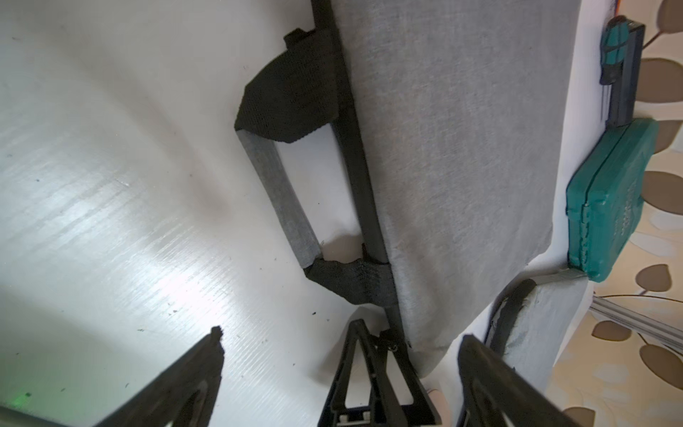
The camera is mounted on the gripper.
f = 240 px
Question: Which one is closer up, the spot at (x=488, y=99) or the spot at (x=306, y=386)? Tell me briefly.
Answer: The spot at (x=488, y=99), by the look of it.

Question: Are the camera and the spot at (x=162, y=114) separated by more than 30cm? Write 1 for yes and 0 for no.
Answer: 0

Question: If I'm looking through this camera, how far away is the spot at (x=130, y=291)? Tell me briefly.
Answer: 13.6cm, roughly.

